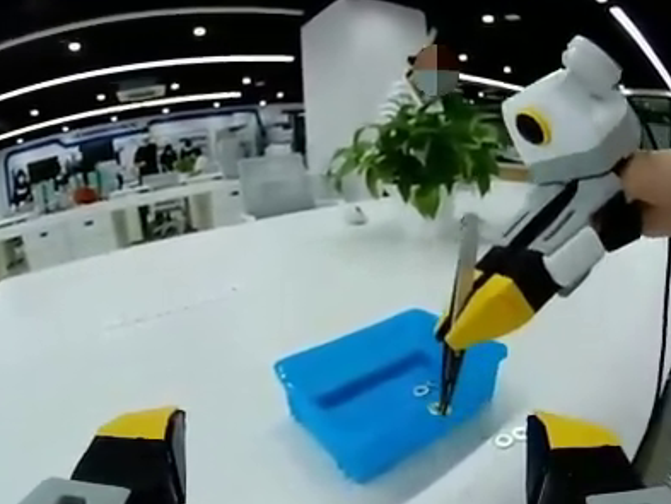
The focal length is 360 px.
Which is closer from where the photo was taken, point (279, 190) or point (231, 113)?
point (279, 190)

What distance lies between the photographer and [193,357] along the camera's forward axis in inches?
15.66

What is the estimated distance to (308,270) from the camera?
0.670 m

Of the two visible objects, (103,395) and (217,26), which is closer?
(103,395)

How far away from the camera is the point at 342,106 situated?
9.489 feet

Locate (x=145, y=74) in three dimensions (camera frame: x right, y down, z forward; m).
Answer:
(-2.761, -2.496, 4.199)

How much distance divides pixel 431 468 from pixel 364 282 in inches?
15.03

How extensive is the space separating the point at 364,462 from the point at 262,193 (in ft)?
6.862

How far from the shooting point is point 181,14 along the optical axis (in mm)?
2928

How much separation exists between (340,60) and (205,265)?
264.6cm

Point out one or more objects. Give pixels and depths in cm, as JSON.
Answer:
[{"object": "tweezers", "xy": [458, 293], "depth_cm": 19.7}]

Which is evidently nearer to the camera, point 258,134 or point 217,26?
point 217,26

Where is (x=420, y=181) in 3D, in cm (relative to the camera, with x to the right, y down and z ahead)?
(17.5, -14.4, 71.8)

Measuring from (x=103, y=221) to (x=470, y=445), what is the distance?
2540mm

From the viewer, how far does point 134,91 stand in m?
4.255

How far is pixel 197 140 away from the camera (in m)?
4.716

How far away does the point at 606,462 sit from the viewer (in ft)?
0.202

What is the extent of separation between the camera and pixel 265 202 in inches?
86.23
